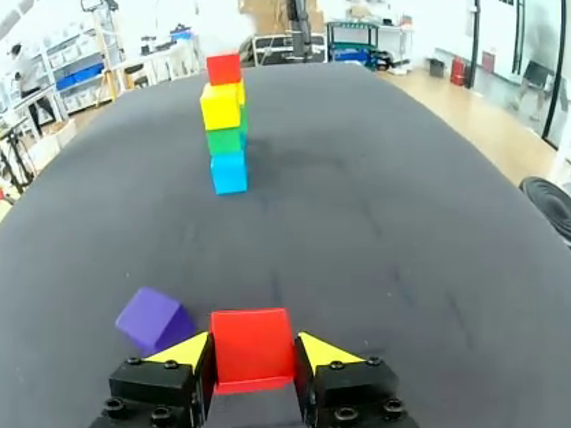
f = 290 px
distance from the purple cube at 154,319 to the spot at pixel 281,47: 3.930 m
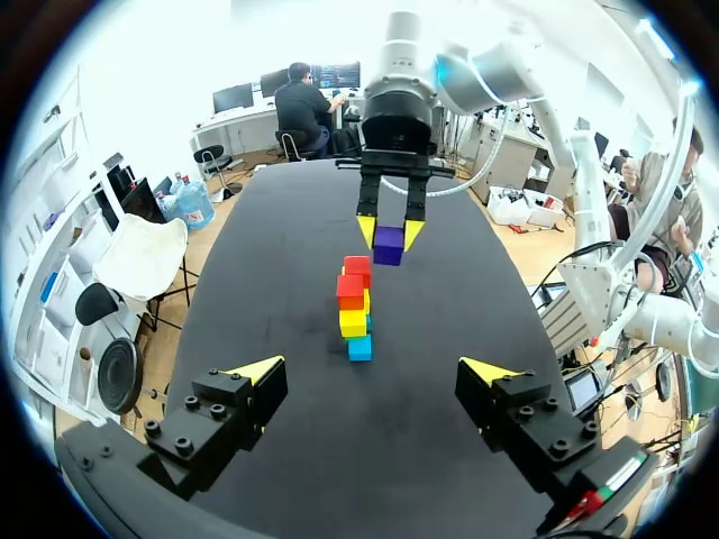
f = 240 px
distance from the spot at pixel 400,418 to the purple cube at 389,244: 0.228 m
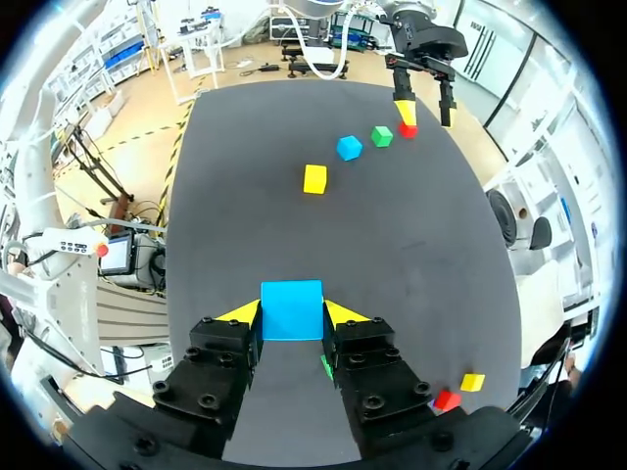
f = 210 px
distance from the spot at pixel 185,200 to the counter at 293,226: 0.178 m
